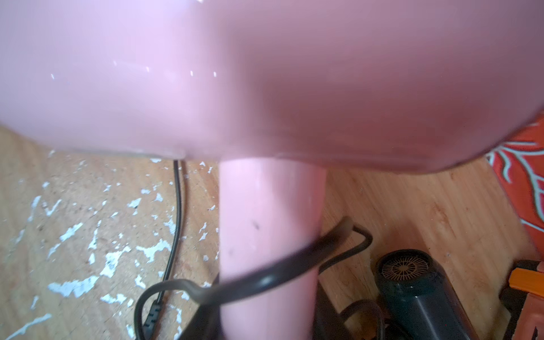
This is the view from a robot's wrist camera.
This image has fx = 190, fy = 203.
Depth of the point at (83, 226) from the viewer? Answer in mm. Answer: 193 mm.
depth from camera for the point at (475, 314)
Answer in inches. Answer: 11.3 in.
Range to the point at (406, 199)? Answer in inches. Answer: 11.4 in.
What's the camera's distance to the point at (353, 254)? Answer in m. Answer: 0.256 m.
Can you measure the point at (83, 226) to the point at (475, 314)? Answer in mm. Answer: 531 mm.
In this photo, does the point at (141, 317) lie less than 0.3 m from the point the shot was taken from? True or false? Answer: True.
